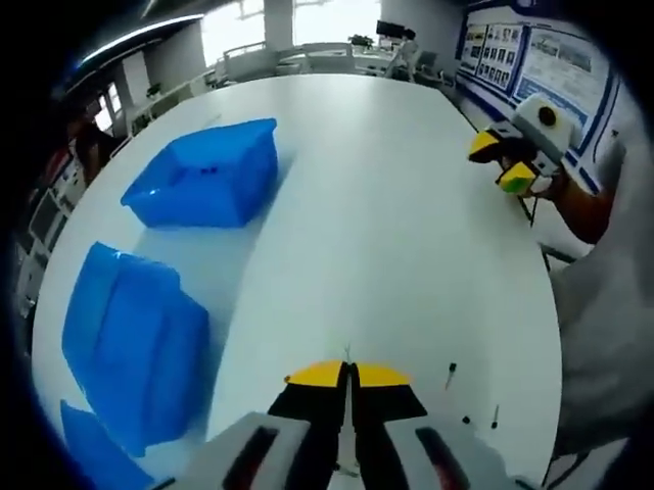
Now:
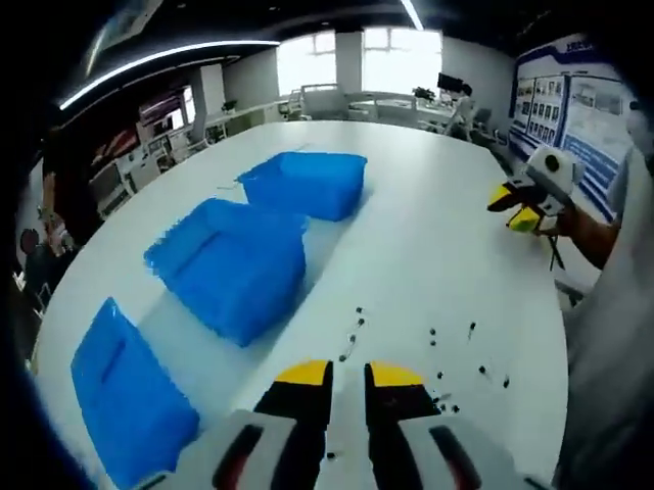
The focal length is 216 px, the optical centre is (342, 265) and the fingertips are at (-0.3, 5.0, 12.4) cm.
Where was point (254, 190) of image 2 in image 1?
[145, 208]
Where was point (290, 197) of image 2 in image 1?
[183, 205]
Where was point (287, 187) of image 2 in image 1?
[180, 192]
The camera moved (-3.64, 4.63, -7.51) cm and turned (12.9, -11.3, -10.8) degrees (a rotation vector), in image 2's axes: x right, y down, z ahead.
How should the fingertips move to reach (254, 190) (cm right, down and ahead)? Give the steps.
In image 1: (145, 208)
Lens distortion: too large to triangulate
Estimated depth ≈ 27.8 cm
Right of the camera ≈ -12.5 cm
Down from the camera ≈ -10.8 cm
From the fingertips = (right, down, depth) − fingertips = (-12.5, -10.8, 27.8) − (-0.3, 5.0, 12.4) = (-12.2, -15.8, 15.4) cm
Between the fingers? no
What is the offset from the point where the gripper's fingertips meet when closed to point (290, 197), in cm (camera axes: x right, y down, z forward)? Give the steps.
In image 1: (183, 205)
Lens distortion: too large to triangulate
Estimated depth ≈ 26.7 cm
Right of the camera ≈ -6.8 cm
Down from the camera ≈ -8.9 cm
From the fingertips = (right, down, depth) − fingertips = (-6.8, -8.9, 26.7) − (-0.3, 5.0, 12.4) = (-6.5, -13.9, 14.3) cm
Between the fingers? no
